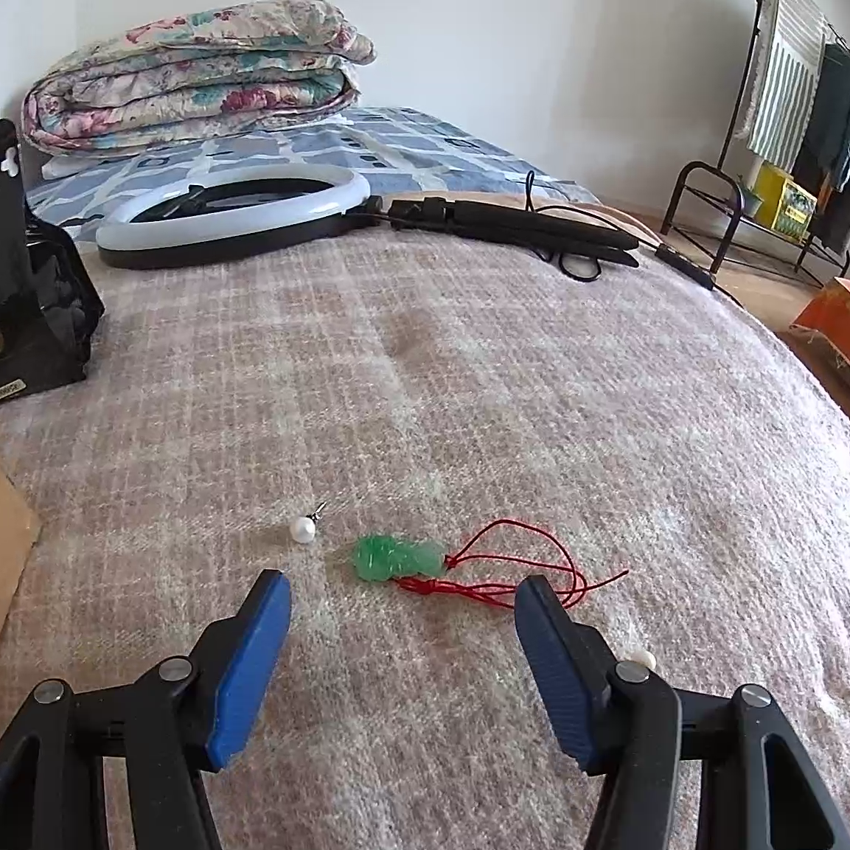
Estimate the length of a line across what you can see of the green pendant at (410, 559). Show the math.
True size ≈ 3.1 cm
Edges: (352, 559), (444, 559)
Apparent size = 444 − 352 = 92 px
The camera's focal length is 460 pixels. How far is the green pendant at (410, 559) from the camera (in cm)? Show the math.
Distance = focal length × true size ÷ apparent size = 460 × 3.1 ÷ 92 = 15.5 cm
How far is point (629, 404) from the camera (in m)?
0.21
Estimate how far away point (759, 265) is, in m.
1.52
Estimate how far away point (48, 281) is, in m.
0.16
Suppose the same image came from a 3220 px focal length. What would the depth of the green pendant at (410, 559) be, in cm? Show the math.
Distance = focal length × true size ÷ apparent size = 3220 × 3.1 ÷ 92 = 108.5 cm
